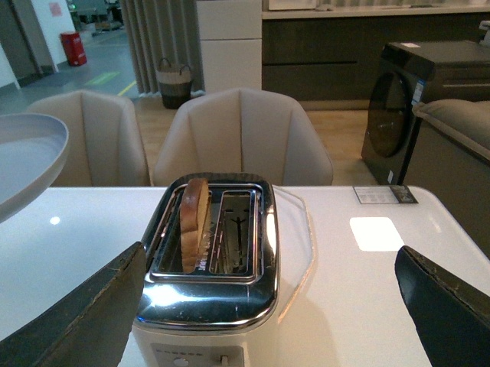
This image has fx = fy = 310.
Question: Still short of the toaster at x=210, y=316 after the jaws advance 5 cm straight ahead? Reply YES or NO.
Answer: YES

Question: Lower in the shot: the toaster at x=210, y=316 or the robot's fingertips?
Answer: the toaster at x=210, y=316

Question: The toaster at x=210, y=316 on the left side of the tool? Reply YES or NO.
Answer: YES

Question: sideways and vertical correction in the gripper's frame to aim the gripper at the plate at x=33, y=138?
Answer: 25.8 cm to the left, 5.8 cm down

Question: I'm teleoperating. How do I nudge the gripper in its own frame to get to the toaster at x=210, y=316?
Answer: 3.9 cm to the left, 16.0 cm down, 9.6 cm forward

